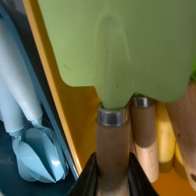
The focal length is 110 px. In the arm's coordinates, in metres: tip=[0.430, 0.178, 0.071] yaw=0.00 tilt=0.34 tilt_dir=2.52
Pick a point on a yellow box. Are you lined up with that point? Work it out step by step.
Yellow box: pixel (70, 95)
Where the gripper would land: (115, 158)
Error right in the image ≈ -0.039 m
Error up in the image ≈ 0.050 m
Image right, in the arm's axes = (cos(yaw), sin(yaw)) = (cos(0.00), sin(0.00)) = (1.000, 0.000)
Image up, in the arm's axes = (-sin(yaw), cos(yaw)) = (0.000, 1.000)
Move = error right · image right + error up · image up = -0.039 · (1.000, 0.000) + 0.050 · (0.000, 1.000) = (-0.039, 0.050) m
New position = tip + move = (0.430, 0.178) + (-0.039, 0.050) = (0.391, 0.228) m
Distance to move = √((-0.039)² + 0.050²) = 0.063 m
Lined up (within 0.02 m)? 0.063 ≥ 0.02, so no
